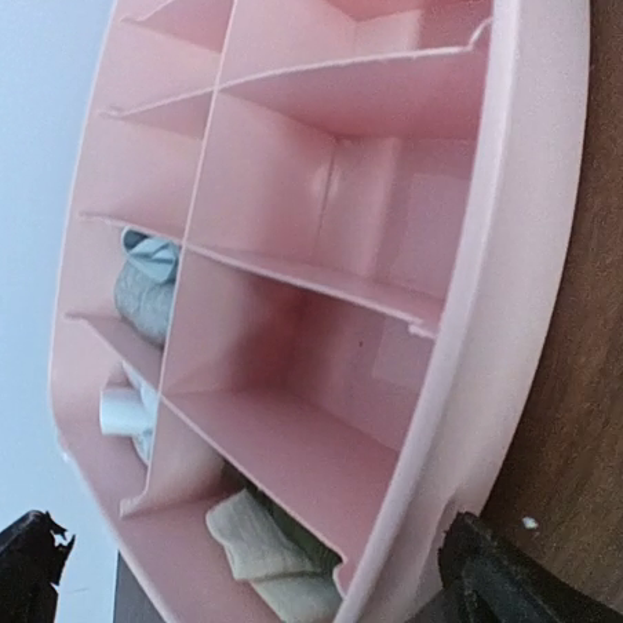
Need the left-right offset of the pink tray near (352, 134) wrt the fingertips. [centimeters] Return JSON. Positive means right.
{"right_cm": 4.2}
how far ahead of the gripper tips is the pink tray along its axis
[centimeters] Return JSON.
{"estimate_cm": 12.7}
